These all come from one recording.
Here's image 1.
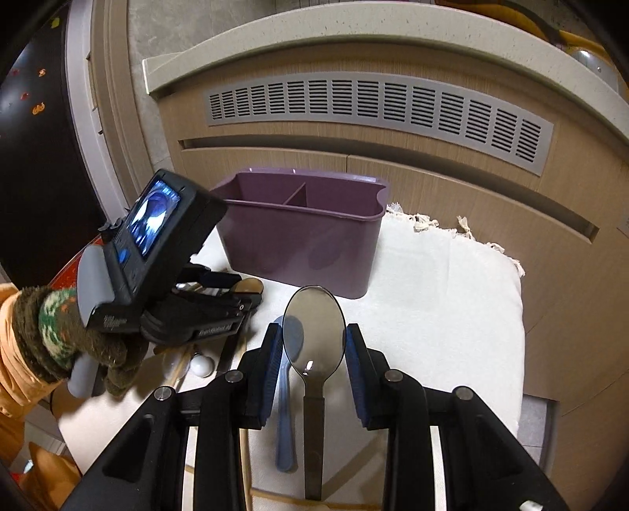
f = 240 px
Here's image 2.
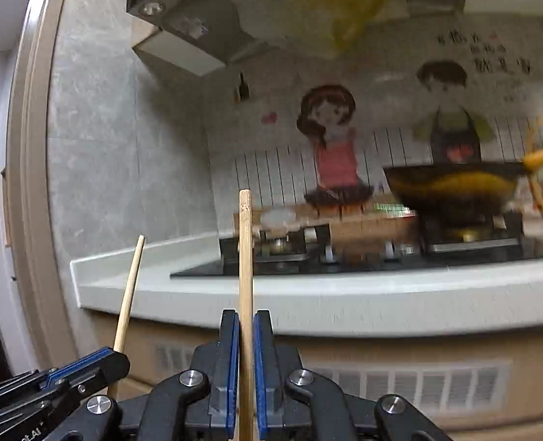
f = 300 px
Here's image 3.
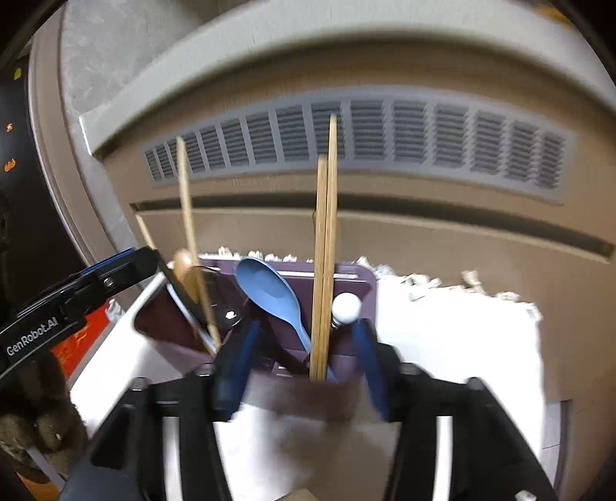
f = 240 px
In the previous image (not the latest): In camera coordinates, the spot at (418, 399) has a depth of 0.30 m.
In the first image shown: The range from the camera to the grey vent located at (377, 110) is 0.27 m.
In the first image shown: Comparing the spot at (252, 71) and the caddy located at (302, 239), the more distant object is the spot at (252, 71).
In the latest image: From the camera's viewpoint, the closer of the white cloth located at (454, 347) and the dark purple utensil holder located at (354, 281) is the dark purple utensil holder.
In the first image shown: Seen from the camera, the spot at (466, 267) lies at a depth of 0.28 m.
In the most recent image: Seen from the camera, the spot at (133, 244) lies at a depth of 0.49 m.
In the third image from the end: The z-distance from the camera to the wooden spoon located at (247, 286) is 0.25 m.
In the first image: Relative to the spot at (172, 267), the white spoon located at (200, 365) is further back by 0.07 m.
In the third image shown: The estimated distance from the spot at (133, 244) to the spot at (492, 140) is 0.71 m.
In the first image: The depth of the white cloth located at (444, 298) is 0.25 m.
